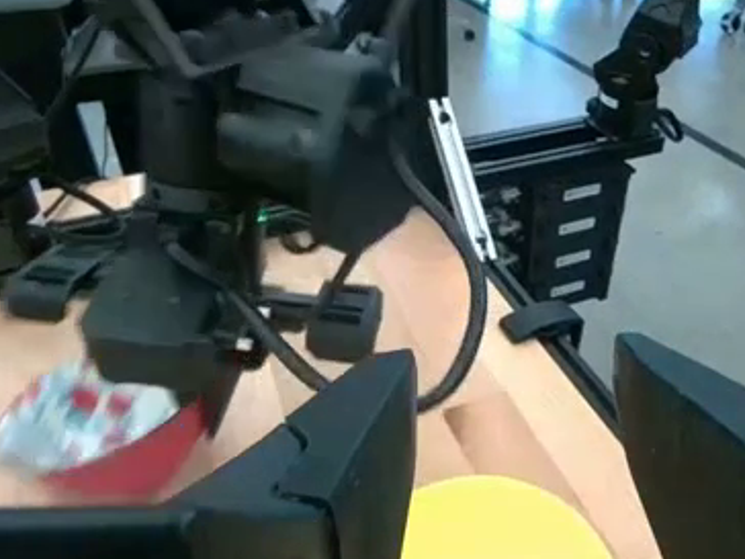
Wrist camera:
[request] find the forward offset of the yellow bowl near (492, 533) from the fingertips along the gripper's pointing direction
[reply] about 166 millimeters
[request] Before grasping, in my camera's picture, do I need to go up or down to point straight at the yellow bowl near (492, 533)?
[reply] down
